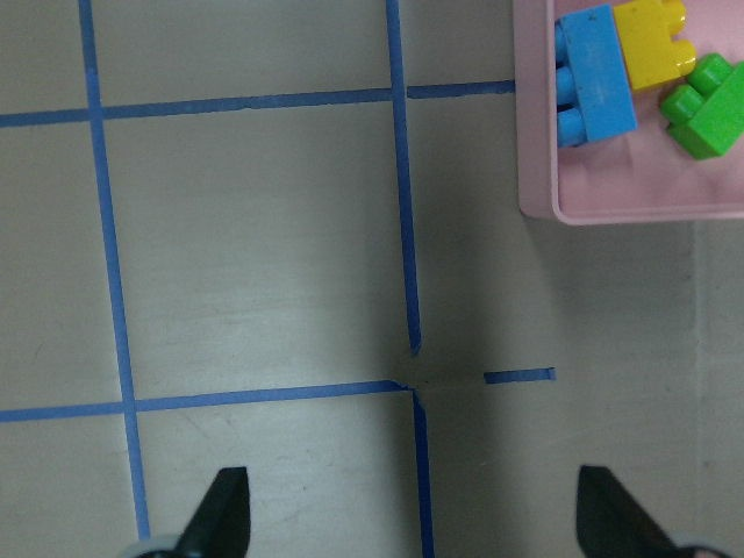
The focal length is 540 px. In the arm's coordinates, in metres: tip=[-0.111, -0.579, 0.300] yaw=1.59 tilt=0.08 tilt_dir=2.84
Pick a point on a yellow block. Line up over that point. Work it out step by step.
Yellow block: pixel (646, 23)
Spot straight below the gripper: (384, 335)
Offset right in the picture ≈ 0.200 m
Offset up in the picture ≈ 0.235 m
Picture right, in the arm's axes = (cos(yaw), sin(yaw)) = (cos(1.59), sin(1.59)) = (-0.019, 1.000)
Picture up, in the arm's axes = (-sin(yaw), cos(yaw)) = (-1.000, -0.019)
Move = offset right × picture right + offset up × picture up = 0.200 × (-0.019, 1.000) + 0.235 × (-1.000, -0.019) = (-0.239, 0.196) m
Target = tip + move = (-0.111, -0.579) + (-0.239, 0.196) = (-0.350, -0.383) m
Length of the move = √((-0.239)² + 0.196²) = 0.309 m
Lined up to begin with (within 0.02 m)? 0.309 ≥ 0.02, so no
